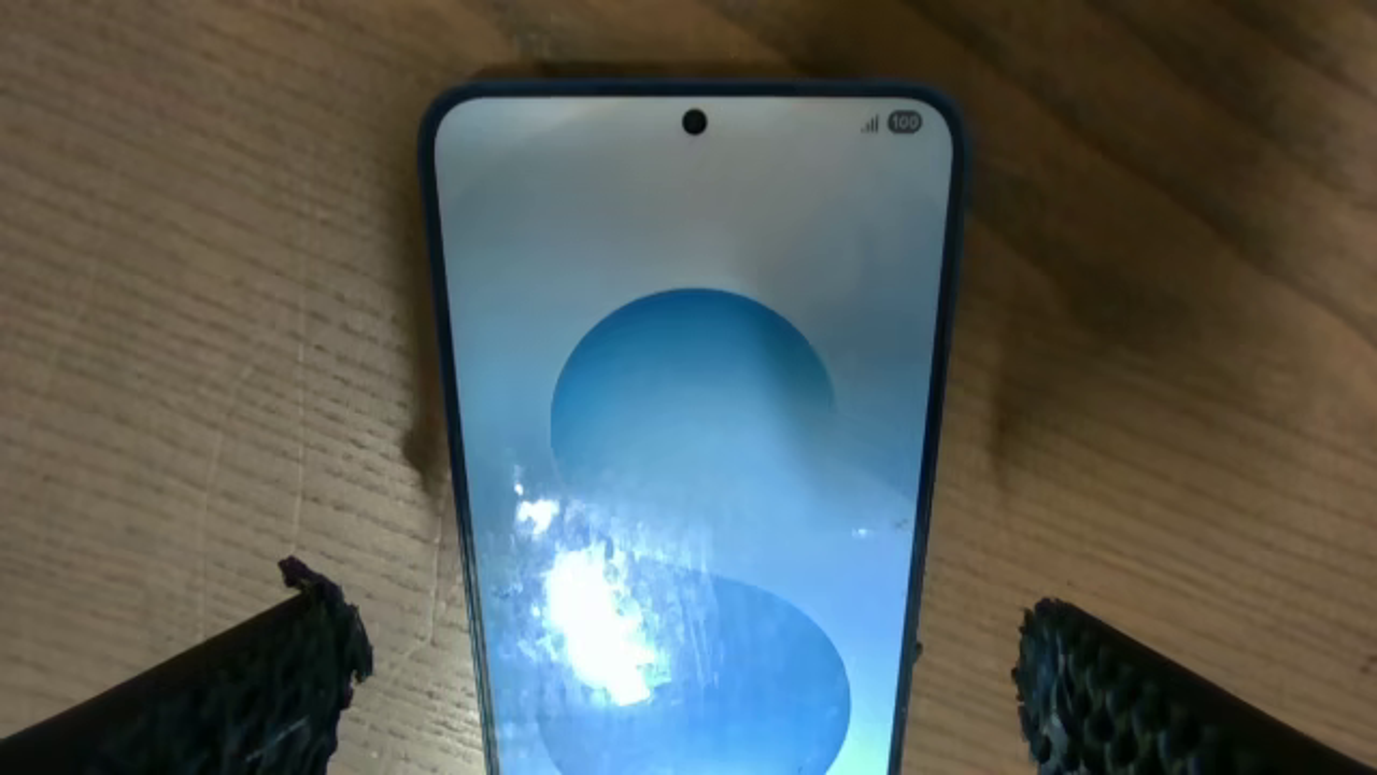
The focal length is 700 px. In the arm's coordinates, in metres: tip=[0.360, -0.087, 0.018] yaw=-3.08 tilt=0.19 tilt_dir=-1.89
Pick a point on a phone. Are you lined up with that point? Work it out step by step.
Phone: at (696, 233)
Where the gripper would land: (680, 564)
Gap right in the picture ~ 0.002 m
Gap up in the picture ~ 0.053 m
Picture right, in the arm's axes = (cos(yaw), sin(yaw)) = (cos(-3.08), sin(-3.08)) = (-0.998, -0.062)
Picture up, in the arm's axes = (-sin(yaw), cos(yaw)) = (0.062, -0.998)
Move = gap right * picture right + gap up * picture up = 0.002 * (-0.998, -0.062) + 0.053 * (0.062, -0.998) = (0.001, -0.053) m
Goal = tip + move = (0.360, -0.087) + (0.001, -0.053) = (0.361, -0.140) m
Distance to move = sqrt(0.001**2 + (-0.053)**2) = 0.053 m
Lined up (within 0.02 m)? 0.053 >= 0.02, so no
